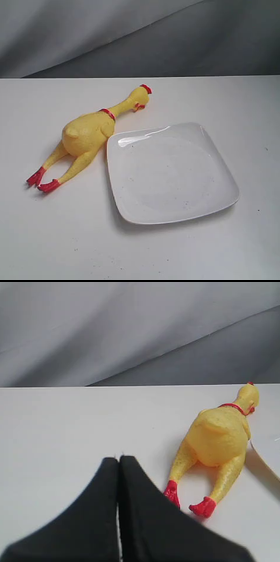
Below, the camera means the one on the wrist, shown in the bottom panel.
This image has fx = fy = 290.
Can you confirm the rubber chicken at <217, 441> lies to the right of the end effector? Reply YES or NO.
YES
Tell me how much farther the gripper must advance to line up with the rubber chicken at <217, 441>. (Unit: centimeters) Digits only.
22.2
